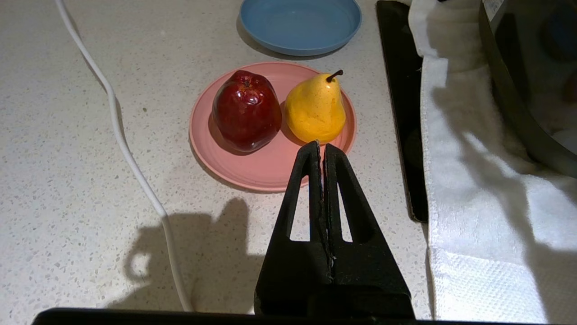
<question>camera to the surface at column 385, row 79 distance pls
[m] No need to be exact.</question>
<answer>0.44 metres.</answer>
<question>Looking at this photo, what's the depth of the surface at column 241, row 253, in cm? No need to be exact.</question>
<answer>29 centimetres.</answer>
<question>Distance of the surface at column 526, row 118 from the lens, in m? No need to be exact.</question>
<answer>0.32 metres.</answer>
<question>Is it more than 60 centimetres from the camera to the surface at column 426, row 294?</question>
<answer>No.</answer>
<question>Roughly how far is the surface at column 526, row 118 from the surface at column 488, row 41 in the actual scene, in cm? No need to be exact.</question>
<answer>12 centimetres.</answer>
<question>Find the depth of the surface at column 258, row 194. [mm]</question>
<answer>326 millimetres.</answer>
